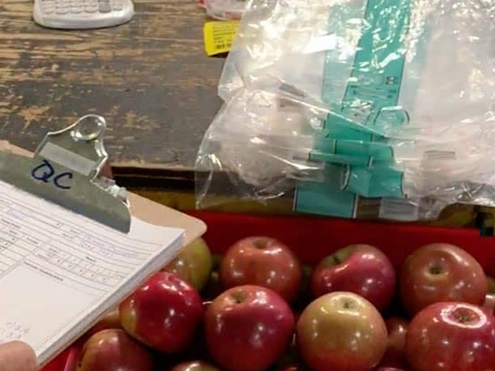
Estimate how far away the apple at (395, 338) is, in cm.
105.6
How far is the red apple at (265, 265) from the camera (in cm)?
109.6
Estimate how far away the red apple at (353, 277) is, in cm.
106.9
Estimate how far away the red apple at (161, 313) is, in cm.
104.6
